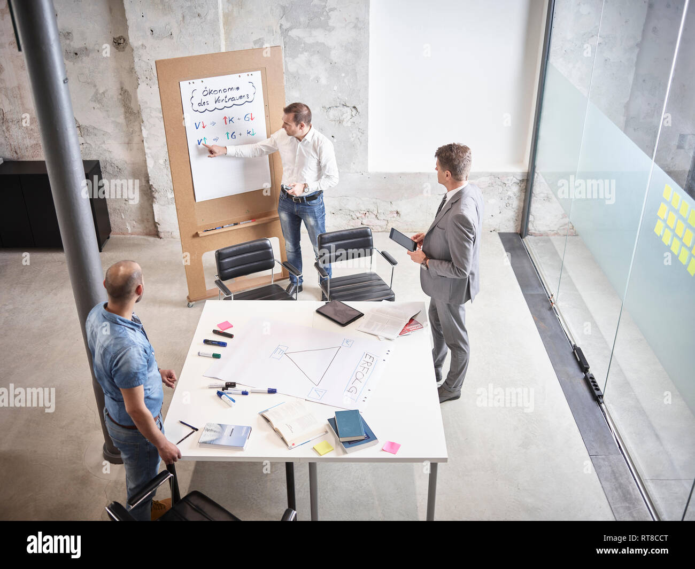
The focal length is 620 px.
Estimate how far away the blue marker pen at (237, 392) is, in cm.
365.4
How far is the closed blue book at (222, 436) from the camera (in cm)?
331.8
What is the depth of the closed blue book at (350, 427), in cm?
334.2
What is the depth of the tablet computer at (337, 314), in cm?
437.1
